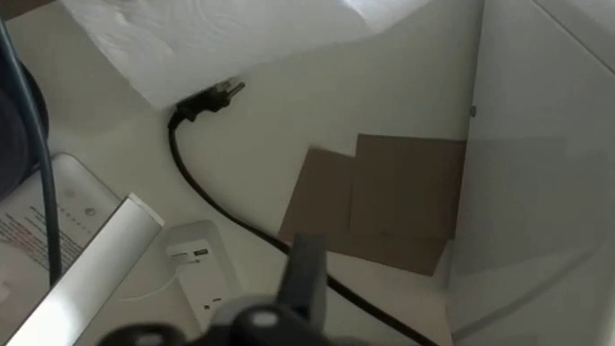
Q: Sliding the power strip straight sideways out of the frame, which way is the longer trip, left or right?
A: Right
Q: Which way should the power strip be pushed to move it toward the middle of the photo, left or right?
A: Right
